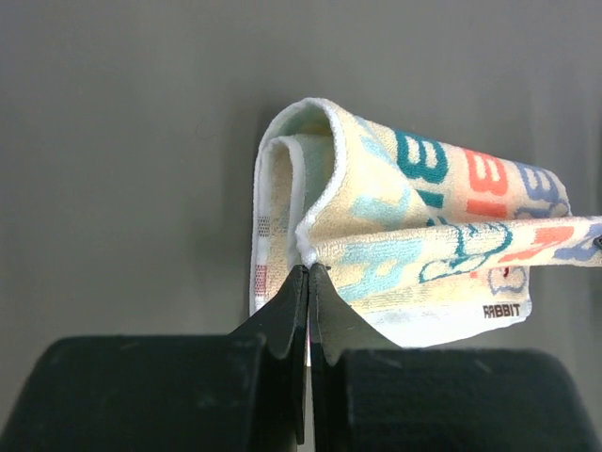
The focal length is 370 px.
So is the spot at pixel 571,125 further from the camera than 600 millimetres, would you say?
no

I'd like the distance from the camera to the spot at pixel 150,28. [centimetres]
approx. 16.9 centimetres

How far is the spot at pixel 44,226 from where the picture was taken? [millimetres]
approx. 149 millimetres

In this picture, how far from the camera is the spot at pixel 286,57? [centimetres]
approx. 20.5 centimetres

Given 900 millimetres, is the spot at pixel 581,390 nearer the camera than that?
yes

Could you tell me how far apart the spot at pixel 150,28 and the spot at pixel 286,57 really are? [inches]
approx. 2.8 inches

